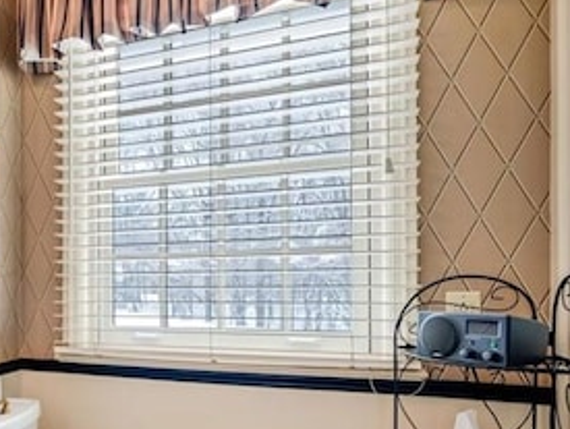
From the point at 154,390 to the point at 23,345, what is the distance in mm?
496

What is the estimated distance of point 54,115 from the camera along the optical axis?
1.77 m

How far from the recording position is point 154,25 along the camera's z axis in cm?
167

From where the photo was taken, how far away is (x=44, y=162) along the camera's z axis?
1.75 m

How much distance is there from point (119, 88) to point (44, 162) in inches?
13.8

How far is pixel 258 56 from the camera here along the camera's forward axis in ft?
5.63

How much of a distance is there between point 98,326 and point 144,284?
21cm

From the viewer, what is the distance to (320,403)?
1528 mm

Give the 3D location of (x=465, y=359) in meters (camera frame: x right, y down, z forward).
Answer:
(0.35, 0.31, 1.24)

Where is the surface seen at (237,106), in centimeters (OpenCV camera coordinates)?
(-16, -31, 170)

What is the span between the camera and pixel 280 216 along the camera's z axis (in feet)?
5.36

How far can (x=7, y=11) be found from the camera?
5.71 feet

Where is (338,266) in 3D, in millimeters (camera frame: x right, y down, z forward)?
(127, 151, 1600)

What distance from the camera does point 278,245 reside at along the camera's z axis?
1.62 m

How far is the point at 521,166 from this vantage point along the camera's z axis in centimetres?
157

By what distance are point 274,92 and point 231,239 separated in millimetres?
436

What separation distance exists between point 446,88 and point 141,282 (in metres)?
0.99

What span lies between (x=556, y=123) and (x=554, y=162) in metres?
0.09
